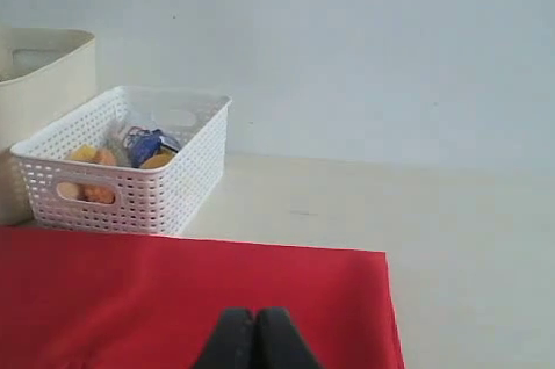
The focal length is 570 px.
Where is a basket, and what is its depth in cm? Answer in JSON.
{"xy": [156, 201], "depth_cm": 48.2}
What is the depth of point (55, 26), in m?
0.688
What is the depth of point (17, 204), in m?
0.547
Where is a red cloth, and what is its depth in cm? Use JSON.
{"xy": [79, 328], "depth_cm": 41.0}
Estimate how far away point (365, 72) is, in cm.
63.4
